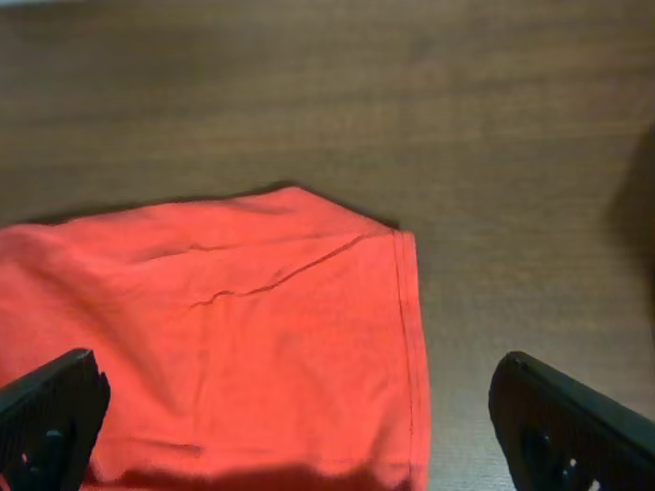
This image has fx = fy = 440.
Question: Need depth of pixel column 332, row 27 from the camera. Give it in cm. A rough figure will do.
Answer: The camera is separated from pixel column 332, row 27 by 35 centimetres.

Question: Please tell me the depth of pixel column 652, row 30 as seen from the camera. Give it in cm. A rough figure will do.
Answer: Pixel column 652, row 30 is at a depth of 35 centimetres.

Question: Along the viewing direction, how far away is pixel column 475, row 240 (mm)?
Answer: Seen from the camera, pixel column 475, row 240 lies at a depth of 326 millimetres.

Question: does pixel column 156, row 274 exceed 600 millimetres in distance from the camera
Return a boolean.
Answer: false

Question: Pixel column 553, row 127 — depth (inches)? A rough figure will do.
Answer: From where the picture was taken, pixel column 553, row 127 is about 13 inches away.

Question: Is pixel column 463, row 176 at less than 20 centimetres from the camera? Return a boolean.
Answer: false

